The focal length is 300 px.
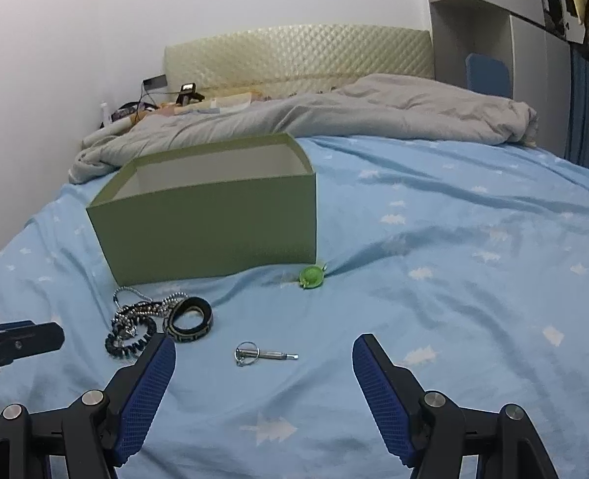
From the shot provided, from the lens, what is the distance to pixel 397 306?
0.26m

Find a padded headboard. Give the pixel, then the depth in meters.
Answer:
(298, 53), 1.588 meters

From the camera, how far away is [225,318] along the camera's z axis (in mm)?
260

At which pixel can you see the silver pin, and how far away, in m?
(263,354), 0.220 m

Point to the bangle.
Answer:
(188, 319)

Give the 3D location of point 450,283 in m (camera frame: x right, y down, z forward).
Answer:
(0.160, 0.042, 0.275)

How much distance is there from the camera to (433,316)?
241 mm

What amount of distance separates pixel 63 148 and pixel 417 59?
2.15 meters

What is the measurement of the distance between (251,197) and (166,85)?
6.155 feet

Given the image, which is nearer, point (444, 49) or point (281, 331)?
point (281, 331)

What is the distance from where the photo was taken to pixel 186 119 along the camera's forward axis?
1138mm

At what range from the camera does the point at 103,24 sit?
135.4 centimetres

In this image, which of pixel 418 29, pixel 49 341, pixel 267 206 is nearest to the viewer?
pixel 49 341

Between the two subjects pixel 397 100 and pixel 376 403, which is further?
pixel 397 100

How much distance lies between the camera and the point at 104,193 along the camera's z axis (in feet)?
0.98

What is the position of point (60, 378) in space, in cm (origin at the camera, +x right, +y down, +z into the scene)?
(-20.4, 12.1, 18.4)

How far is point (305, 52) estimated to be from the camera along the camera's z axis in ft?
5.19

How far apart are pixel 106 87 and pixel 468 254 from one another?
2.15 meters

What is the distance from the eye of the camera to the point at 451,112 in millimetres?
849

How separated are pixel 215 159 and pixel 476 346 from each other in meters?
0.40
